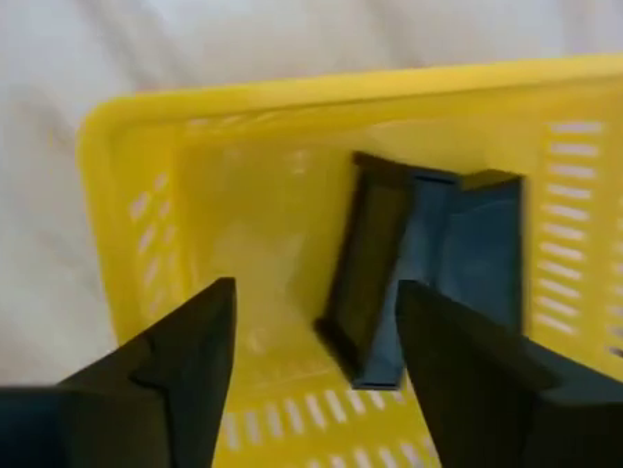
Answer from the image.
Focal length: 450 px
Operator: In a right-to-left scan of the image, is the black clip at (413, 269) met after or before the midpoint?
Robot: before
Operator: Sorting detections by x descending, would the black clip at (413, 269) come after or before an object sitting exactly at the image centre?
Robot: before
